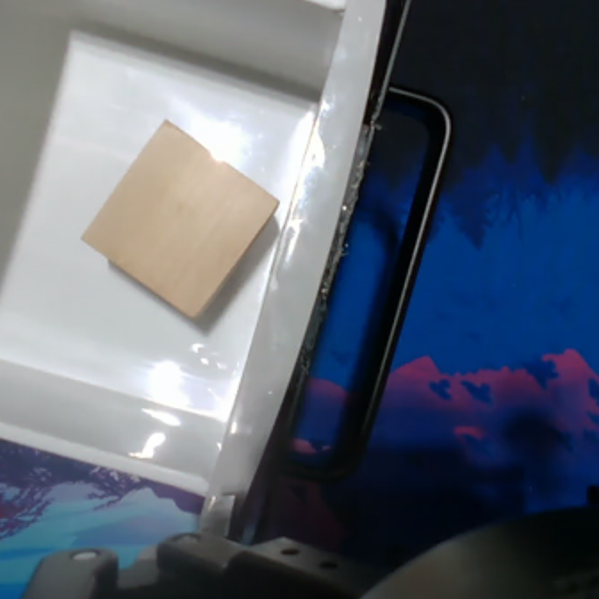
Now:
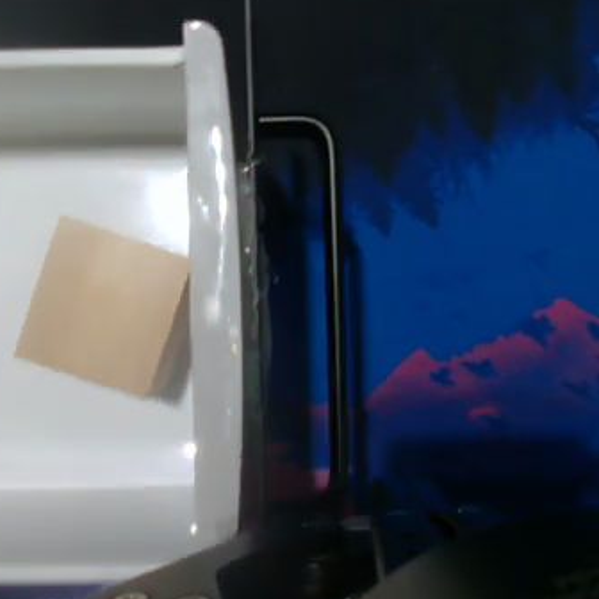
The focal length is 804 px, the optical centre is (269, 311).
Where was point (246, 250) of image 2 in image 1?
[344, 208]
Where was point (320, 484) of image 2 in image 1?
[301, 450]
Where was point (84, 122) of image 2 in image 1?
[205, 38]
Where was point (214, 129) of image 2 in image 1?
[355, 82]
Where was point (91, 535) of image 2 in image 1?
[106, 431]
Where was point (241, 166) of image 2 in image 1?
[364, 127]
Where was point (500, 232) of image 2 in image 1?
[535, 271]
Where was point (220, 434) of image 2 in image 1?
[269, 370]
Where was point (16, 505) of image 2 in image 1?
[27, 384]
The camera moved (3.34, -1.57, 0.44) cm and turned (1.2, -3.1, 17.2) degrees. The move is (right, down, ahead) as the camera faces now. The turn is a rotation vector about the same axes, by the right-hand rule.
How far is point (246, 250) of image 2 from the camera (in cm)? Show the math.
In image 1: (344, 208)
Lens distortion: small
With the camera's turn undone = (344, 208) rotated by (-1.2, 3.1, -17.2) degrees = (356, 200)
Disparity in x = 356 - 246 = 110 px
Pixels from centre = 356 - 269 = 87 px
Depth = (focal length × move right - pixels from centre × move ahead) / disparity = (804 × 3.34 - 87 × 0.44) / 110 = (2685.36 - 38.28) / 110 = 2647.08 / 110 = 24.1 cm
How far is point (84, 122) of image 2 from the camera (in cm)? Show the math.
In image 1: (205, 38)
Lens distortion: small
With the camera's turn undone = (205, 38) rotated by (-1.2, 3.1, -17.2) degrees = (174, 82)
Disparity in x = 174 - 84 = 90 px
Pixels from centre = 174 - 269 = -95 px
Depth = (focal length × move right - pixels from centre × move ahead) / disparity = (804 × 3.34 - (-95) × 0.44) / 90 = (2685.36 - (-41.8)) / 90 = 2727.16 / 90 = 30.3 cm
